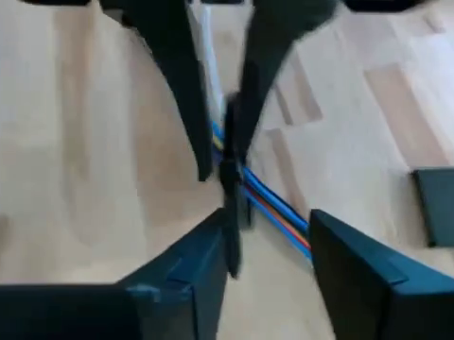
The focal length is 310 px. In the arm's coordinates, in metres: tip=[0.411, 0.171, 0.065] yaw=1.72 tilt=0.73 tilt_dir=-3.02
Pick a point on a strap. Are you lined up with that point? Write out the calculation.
Strap: pixel (232, 179)
Going straight down, the gripper lands at: (259, 250)
Offset right in the image ≈ -0.015 m
Offset up in the image ≈ 0.022 m
Image right, in the arm's axes = (cos(yaw), sin(yaw)) = (cos(1.72), sin(1.72)) = (-0.149, 0.989)
Image up, in the arm's axes = (-sin(yaw), cos(yaw)) = (-0.989, -0.149)
Move = offset right × image right + offset up × image up = -0.015 × (-0.149, 0.989) + 0.022 × (-0.989, -0.149) = (-0.020, -0.018) m
Goal = tip + move = (0.411, 0.171) + (-0.020, -0.018) = (0.391, 0.153) m
Length of the move = √((-0.020)² + (-0.018)²) = 0.027 m
Lined up (within 0.02 m)? 0.027 ≥ 0.02, so no
